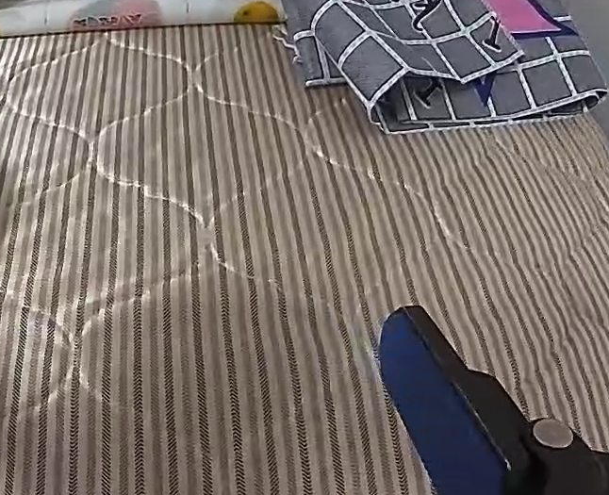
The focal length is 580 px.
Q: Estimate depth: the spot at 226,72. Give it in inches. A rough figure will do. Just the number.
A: 17
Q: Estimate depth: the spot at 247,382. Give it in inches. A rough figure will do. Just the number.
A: 12
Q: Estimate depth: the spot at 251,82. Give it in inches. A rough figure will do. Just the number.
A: 17
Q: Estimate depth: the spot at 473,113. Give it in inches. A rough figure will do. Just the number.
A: 17
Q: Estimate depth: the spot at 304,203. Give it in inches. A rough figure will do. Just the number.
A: 15
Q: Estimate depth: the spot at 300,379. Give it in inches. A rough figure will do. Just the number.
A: 12
